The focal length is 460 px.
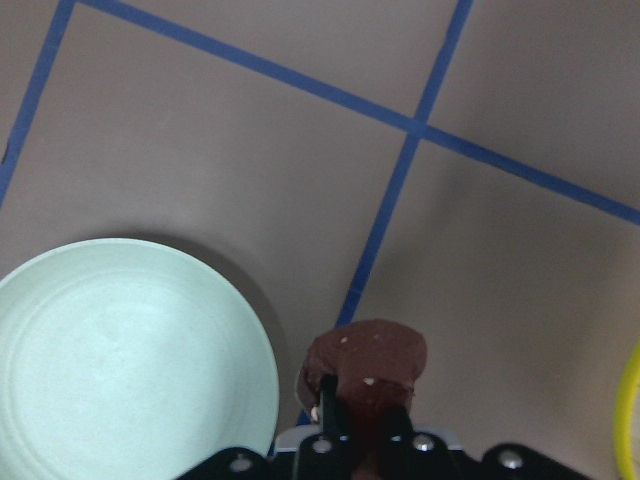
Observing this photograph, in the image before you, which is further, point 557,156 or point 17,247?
point 557,156

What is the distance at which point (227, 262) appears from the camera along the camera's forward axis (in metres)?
0.31

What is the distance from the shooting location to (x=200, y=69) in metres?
0.31

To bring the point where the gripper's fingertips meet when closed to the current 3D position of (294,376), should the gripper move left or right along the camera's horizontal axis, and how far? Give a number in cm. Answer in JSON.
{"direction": "left", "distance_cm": 3.3}

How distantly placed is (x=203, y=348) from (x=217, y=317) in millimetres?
24

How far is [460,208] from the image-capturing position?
1.065 feet

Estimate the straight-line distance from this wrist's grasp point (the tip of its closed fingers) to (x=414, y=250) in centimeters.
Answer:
17.8

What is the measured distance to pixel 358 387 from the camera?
146mm

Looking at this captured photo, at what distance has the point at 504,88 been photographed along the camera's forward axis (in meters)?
0.32

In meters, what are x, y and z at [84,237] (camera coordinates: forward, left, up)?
(0.307, 0.160, 0.001)

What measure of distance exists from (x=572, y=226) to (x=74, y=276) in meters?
0.34

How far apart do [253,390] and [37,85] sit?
0.804 feet

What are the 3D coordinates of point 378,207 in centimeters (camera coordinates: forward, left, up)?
(32.0, -3.7, 2.2)

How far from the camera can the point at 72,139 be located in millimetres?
304

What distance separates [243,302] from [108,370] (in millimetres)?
107

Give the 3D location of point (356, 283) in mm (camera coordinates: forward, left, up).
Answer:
(321, -22, -31)

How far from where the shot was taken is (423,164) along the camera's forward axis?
32.1cm

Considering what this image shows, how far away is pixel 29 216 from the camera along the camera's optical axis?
30.4 centimetres

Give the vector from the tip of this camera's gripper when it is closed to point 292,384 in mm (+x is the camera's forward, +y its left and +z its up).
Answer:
(160, 34, -42)

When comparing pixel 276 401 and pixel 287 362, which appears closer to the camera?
pixel 276 401

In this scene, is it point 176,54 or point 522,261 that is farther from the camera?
point 522,261

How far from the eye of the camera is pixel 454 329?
32.8 cm

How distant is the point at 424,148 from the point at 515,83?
79 millimetres

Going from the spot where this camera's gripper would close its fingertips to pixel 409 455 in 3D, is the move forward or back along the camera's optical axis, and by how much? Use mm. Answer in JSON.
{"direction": "back", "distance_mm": 50}

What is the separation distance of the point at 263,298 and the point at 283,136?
0.11 meters
